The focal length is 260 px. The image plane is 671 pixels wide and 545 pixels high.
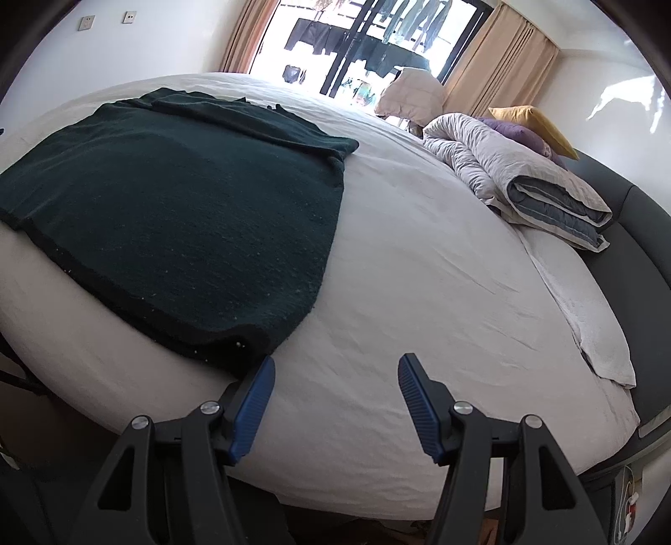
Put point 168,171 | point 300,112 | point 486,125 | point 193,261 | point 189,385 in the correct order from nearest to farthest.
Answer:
point 189,385, point 193,261, point 168,171, point 300,112, point 486,125

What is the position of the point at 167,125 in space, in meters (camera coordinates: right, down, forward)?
(-0.250, -0.244, 0.262)

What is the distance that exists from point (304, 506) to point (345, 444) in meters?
0.04

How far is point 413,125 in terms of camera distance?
6.351ft

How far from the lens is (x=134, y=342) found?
105mm

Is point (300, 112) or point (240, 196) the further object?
point (300, 112)

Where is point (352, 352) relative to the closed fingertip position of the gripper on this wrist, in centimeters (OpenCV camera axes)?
(1.0, 0.5, 3.6)

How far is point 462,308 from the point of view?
0.844 ft

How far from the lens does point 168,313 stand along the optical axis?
0.390 feet

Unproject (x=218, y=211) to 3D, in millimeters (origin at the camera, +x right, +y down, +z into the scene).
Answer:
(-95, -63, 187)

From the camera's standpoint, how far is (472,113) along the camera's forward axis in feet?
5.70

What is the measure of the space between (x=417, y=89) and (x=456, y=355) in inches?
93.49

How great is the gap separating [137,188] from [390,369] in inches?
10.05

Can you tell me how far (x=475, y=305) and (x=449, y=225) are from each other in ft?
0.67

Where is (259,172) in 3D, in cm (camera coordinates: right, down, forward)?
(-8.5, -13.1, 25.6)

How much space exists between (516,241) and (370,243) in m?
0.74

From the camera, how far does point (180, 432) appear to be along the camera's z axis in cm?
6.2

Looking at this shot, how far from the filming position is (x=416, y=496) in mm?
118

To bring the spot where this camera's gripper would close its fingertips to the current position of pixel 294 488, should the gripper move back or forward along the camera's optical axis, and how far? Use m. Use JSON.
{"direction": "back", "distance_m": 0.026}

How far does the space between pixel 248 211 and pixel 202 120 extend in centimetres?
28.6

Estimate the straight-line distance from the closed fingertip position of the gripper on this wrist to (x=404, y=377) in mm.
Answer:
37

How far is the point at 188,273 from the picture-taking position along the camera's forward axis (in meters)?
0.14

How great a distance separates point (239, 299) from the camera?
14.6cm

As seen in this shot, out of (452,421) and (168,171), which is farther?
(168,171)

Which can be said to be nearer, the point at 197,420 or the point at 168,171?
the point at 197,420

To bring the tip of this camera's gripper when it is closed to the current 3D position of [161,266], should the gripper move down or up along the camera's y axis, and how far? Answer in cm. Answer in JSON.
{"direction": "up", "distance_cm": 5.1}

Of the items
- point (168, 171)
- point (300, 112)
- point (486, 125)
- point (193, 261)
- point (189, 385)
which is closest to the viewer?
point (189, 385)
